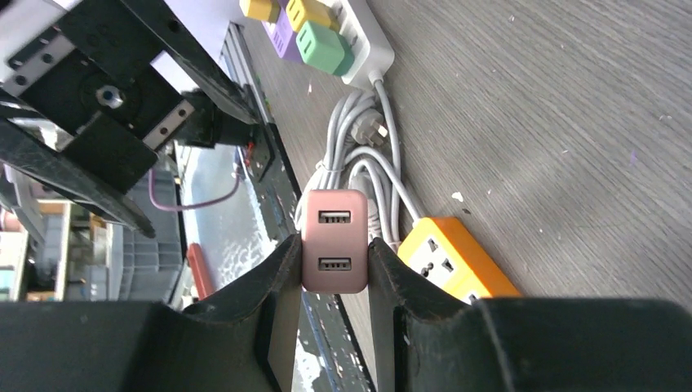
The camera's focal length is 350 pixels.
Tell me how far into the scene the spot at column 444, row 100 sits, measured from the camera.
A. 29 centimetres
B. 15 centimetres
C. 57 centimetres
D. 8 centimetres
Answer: A
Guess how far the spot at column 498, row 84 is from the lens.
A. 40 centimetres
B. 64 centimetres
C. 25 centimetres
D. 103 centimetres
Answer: C
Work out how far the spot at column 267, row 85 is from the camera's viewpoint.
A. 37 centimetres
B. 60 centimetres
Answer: B
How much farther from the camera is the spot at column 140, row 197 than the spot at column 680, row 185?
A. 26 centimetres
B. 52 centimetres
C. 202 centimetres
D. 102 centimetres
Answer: D
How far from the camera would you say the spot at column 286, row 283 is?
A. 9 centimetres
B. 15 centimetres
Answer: A
